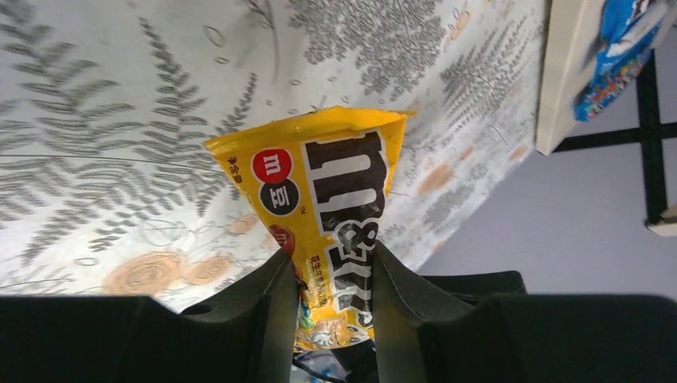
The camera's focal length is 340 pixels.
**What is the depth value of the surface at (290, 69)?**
Approximately 14.4 cm

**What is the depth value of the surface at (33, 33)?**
Approximately 8.4 cm

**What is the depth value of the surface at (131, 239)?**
Approximately 15.2 cm

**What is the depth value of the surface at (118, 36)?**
Approximately 9.6 cm

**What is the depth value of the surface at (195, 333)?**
Approximately 4.5 cm

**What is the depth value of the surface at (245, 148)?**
Approximately 10.2 cm

